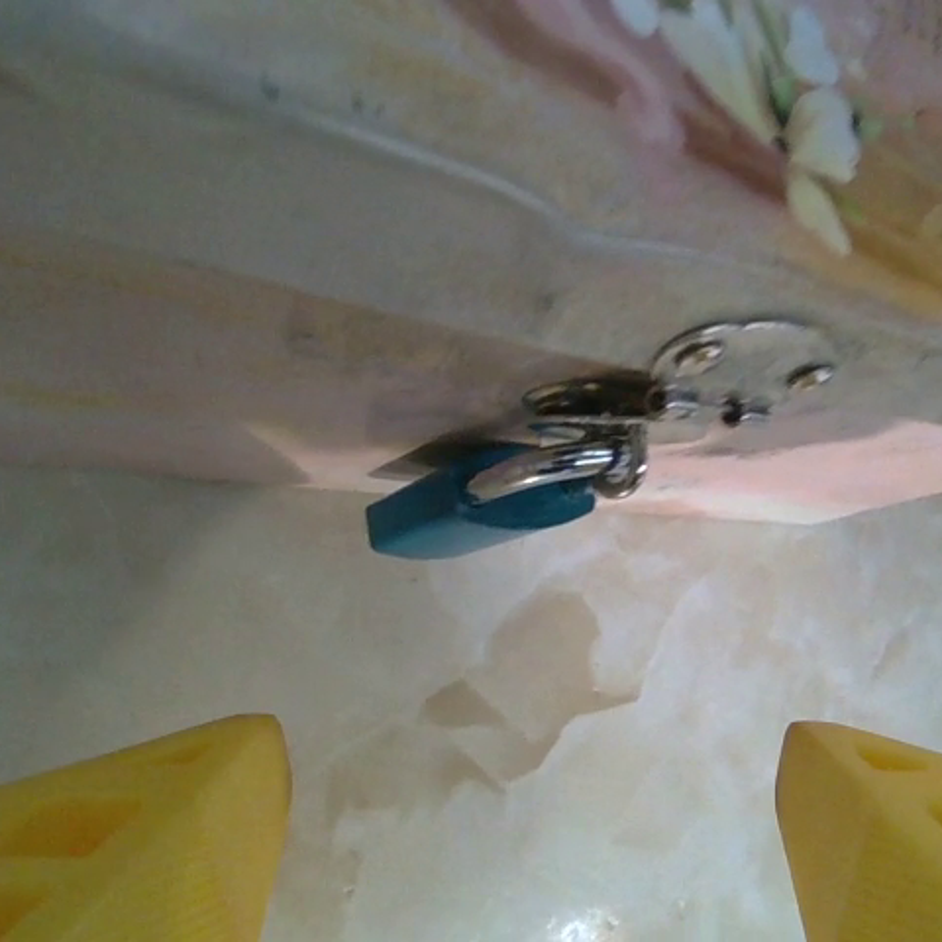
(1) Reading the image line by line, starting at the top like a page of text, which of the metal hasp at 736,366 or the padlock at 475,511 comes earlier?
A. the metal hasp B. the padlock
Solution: A
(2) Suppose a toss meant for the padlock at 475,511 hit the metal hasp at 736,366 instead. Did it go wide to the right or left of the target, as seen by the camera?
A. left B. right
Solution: B
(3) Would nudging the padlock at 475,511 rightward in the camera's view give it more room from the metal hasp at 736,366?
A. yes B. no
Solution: B
